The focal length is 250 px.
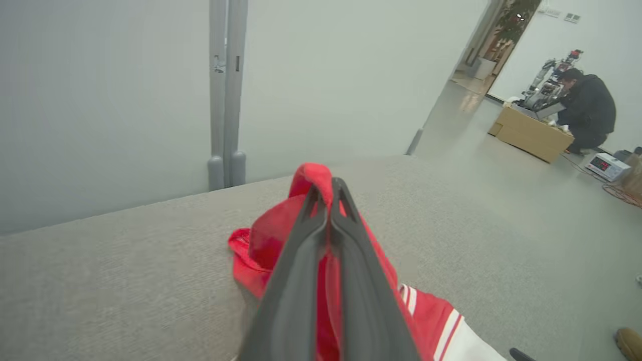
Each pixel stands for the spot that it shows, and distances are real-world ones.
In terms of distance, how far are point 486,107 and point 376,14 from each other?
341.5 cm

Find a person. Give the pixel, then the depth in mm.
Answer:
(586,108), 2439 mm

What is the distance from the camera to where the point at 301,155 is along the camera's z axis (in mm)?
848

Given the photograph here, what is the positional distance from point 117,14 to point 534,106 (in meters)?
3.608

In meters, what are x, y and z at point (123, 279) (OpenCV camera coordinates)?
(-0.210, 0.114, 0.251)

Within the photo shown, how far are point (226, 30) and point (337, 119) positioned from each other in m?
0.439

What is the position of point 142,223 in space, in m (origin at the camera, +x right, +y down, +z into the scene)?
(-0.236, 0.068, 0.318)

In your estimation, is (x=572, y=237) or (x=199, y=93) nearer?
(x=199, y=93)

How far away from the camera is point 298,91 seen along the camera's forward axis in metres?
0.693

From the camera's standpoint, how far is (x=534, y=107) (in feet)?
8.800

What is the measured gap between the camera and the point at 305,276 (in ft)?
0.211

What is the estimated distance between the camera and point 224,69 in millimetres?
549

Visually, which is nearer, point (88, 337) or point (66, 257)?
point (88, 337)

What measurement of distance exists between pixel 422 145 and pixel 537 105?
79.52 inches

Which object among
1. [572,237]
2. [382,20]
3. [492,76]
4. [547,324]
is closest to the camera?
[547,324]

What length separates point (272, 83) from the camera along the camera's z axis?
2.082ft

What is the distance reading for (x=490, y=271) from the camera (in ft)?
1.307

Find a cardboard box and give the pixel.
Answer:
[531, 133]

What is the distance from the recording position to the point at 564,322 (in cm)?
37.3
